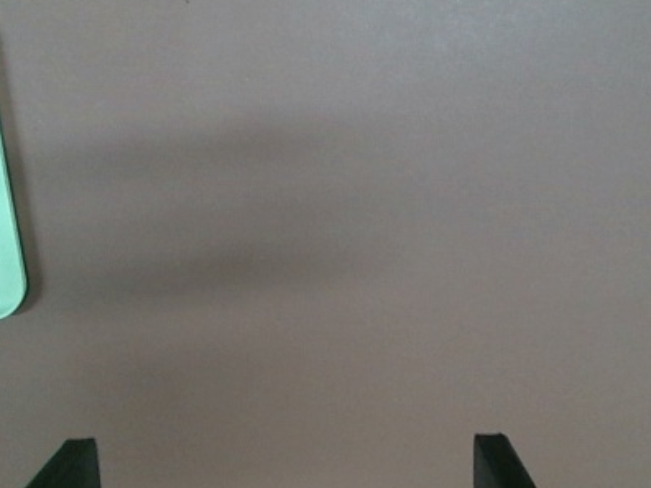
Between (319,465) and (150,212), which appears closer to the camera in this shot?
(150,212)

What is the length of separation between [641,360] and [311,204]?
325 mm

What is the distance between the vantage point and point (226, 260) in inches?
21.55

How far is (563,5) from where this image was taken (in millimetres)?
483

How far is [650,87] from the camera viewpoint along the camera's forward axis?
49.9 centimetres

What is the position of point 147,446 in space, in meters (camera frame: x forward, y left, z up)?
(0.600, 0.166, -0.188)

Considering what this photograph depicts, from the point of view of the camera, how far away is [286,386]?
580mm

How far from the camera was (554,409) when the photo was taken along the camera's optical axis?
58.0 centimetres

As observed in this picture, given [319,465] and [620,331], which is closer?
[620,331]

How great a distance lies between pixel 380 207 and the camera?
0.532 m

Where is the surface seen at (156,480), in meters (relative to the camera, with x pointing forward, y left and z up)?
(0.610, 0.159, -0.223)

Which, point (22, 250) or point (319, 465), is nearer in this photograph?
point (22, 250)

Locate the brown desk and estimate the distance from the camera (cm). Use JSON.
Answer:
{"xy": [459, 114], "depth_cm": 50.9}

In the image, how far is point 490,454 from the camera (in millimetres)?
139

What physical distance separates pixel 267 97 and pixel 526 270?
0.862 ft

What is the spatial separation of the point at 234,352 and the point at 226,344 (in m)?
0.011

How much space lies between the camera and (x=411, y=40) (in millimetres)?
494

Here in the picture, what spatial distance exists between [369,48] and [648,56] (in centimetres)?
22.1
